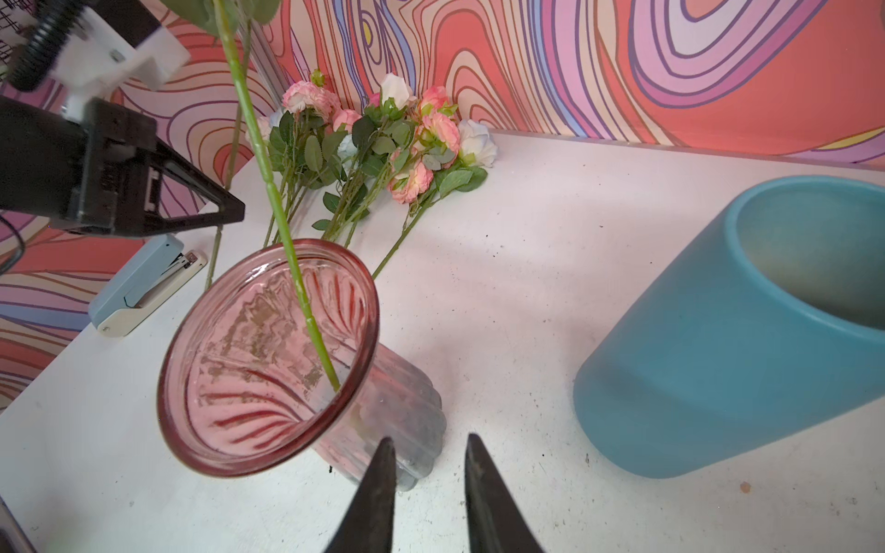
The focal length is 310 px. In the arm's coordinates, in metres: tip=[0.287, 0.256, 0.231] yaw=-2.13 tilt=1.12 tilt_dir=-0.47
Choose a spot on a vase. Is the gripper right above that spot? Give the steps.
Vase: at (250, 404)
Going straight down, the gripper lands at: (472, 501)
Error right in the image: about -0.092 m
Error up in the image: about 0.025 m
Image right, in the arm's axes = (cos(yaw), sin(yaw)) = (cos(-2.13), sin(-2.13)) = (-0.531, -0.848)
Image up, in the arm's axes = (-sin(yaw), cos(yaw)) = (0.848, -0.531)
Move = error right * image right + error up * image up = -0.092 * (-0.531, -0.848) + 0.025 * (0.848, -0.531) = (0.070, 0.065) m
Goal = tip + move = (0.287, 0.256) + (0.070, 0.065) = (0.357, 0.321) m
Distance to move = sqrt(0.070^2 + 0.065^2) = 0.096 m
Lined up (within 0.02 m)? 0.096 >= 0.02, so no
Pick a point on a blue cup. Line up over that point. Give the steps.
Blue cup: at (745, 350)
Going straight down, the gripper lands at: (472, 501)
Error right in the image: about 0.117 m
Error up in the image: about 0.034 m
Image right, in the arm's axes = (cos(yaw), sin(yaw)) = (cos(-2.13), sin(-2.13)) = (-0.531, -0.848)
Image up, in the arm's axes = (-sin(yaw), cos(yaw)) = (0.848, -0.531)
Move = error right * image right + error up * image up = 0.117 * (-0.531, -0.848) + 0.034 * (0.848, -0.531) = (-0.033, -0.117) m
Goal = tip + move = (0.287, 0.256) + (-0.033, -0.117) = (0.254, 0.139) m
Distance to move = sqrt((-0.033)^2 + (-0.117)^2) = 0.122 m
Lined up before moving (within 0.02 m)? 0.122 >= 0.02, so no
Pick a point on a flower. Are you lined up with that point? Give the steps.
Flower: at (477, 146)
Going straight down, the gripper lands at: (472, 501)
Error right in the image: about 0.041 m
Error up in the image: about 0.407 m
Image right, in the arm's axes = (cos(yaw), sin(yaw)) = (cos(-2.13), sin(-2.13)) = (-0.531, -0.848)
Image up, in the arm's axes = (-sin(yaw), cos(yaw)) = (0.848, -0.531)
Move = error right * image right + error up * image up = 0.041 * (-0.531, -0.848) + 0.407 * (0.848, -0.531) = (0.323, -0.251) m
Goal = tip + move = (0.287, 0.256) + (0.323, -0.251) = (0.610, 0.005) m
Distance to move = sqrt(0.323^2 + (-0.251)^2) = 0.409 m
Lined up (within 0.02 m)? 0.409 >= 0.02, so no
